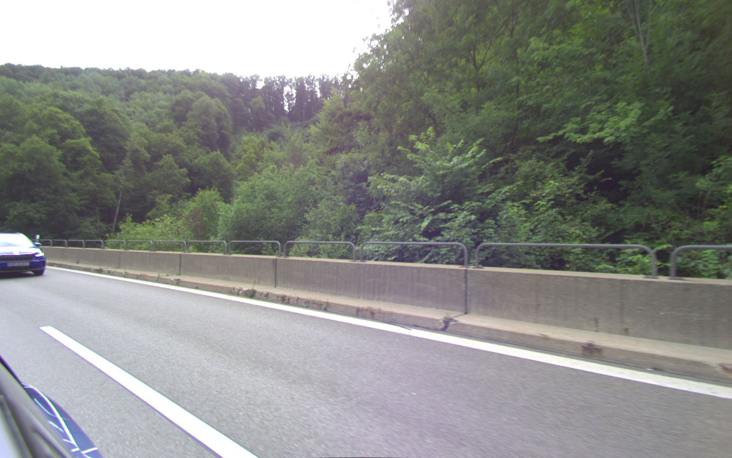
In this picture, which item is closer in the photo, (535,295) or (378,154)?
(535,295)

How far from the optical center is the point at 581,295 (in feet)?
16.5

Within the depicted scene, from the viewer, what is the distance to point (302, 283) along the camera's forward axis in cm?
861

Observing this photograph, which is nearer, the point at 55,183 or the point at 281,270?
the point at 281,270

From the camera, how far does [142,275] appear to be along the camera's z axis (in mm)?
13343

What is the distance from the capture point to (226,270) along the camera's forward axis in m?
10.7

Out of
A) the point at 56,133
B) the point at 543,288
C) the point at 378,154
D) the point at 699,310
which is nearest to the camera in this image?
the point at 699,310

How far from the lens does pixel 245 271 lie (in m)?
10.1

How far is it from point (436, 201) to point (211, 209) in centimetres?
3572

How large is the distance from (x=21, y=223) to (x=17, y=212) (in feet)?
10.7

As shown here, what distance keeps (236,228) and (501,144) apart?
69.3 ft

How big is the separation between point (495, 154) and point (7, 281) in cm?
1894

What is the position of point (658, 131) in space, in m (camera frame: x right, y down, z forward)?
(8.87, -2.78, 11.33)

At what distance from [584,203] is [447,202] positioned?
4411mm

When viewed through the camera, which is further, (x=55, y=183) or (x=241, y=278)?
(x=55, y=183)

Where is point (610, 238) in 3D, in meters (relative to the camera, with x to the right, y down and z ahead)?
(8.29, 0.35, 12.59)

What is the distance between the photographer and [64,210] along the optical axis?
229ft

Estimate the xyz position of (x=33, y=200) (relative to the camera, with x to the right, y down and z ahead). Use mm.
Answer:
(-59504, -4899, 69324)

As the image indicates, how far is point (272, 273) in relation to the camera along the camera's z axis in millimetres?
9341

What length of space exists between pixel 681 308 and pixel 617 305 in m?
0.63

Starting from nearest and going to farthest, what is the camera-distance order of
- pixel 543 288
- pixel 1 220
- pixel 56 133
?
pixel 543 288
pixel 1 220
pixel 56 133

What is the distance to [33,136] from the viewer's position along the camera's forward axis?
78675 mm

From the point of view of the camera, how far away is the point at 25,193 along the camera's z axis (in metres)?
70.2
